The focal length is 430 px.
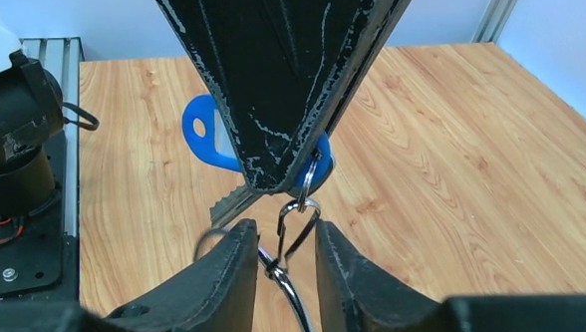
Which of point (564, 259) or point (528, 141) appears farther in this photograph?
point (528, 141)

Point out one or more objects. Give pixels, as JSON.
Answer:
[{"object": "wire clasp", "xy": [296, 227]}, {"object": "thin silver keyring", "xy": [306, 330]}, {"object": "blue tag", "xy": [204, 133]}]

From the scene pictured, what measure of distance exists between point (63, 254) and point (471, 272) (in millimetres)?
375

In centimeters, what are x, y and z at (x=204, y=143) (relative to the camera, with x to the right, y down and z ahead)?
(-2.7, -0.7, 13.0)

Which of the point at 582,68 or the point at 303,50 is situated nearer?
the point at 303,50

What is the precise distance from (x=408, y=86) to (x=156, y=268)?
454 millimetres

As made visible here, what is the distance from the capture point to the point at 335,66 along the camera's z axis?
92 mm

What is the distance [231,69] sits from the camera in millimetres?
104

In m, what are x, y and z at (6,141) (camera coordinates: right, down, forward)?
(-0.202, -0.017, 0.298)

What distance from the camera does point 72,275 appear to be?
35.1 cm

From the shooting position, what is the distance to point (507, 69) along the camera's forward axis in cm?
73.3

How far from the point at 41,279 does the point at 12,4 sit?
0.414 m

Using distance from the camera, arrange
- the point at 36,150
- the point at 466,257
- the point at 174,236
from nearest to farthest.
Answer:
the point at 36,150 < the point at 174,236 < the point at 466,257

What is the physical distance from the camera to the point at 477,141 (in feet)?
1.872

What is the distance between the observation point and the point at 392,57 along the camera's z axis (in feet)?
2.308

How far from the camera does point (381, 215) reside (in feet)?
1.472

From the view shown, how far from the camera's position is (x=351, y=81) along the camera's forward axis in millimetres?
101

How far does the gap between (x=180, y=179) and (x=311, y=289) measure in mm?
179
